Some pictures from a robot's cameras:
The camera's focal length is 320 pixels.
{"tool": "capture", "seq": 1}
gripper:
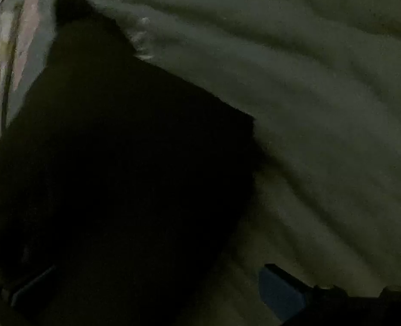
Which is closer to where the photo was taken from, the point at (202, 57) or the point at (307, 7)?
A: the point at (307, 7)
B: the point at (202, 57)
A

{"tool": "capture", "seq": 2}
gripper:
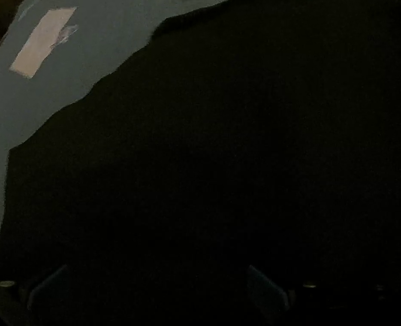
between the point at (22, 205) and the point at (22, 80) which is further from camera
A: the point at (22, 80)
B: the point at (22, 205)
A

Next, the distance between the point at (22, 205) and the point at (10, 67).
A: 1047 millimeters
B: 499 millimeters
B

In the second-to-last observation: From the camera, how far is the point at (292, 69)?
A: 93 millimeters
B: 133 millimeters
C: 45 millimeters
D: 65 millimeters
B

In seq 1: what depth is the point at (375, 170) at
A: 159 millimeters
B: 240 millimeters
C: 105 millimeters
C

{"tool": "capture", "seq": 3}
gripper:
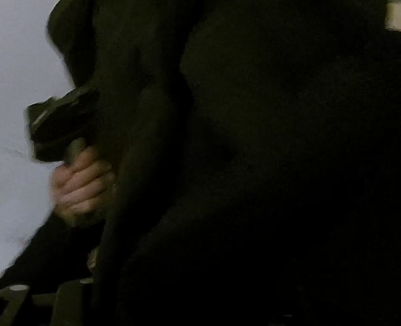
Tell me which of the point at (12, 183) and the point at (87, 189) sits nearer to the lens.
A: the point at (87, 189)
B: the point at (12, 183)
A

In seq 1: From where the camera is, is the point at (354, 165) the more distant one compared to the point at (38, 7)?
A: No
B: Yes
A

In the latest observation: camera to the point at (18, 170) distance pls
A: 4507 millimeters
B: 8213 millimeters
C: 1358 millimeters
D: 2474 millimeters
D

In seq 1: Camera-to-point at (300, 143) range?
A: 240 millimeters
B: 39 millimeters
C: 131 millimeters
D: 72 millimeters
C

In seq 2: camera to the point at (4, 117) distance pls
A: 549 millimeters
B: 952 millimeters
A

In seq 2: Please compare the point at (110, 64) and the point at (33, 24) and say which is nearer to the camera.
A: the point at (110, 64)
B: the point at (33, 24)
A

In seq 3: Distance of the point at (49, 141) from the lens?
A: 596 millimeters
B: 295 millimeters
B

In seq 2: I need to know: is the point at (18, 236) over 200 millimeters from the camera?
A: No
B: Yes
B

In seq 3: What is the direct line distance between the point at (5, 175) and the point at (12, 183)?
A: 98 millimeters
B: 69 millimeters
A

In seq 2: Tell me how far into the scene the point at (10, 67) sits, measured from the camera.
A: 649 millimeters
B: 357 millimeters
A

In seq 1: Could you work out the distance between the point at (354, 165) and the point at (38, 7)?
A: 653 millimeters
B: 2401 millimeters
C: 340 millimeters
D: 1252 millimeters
A

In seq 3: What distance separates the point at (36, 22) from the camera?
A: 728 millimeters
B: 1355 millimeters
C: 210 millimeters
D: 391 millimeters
B

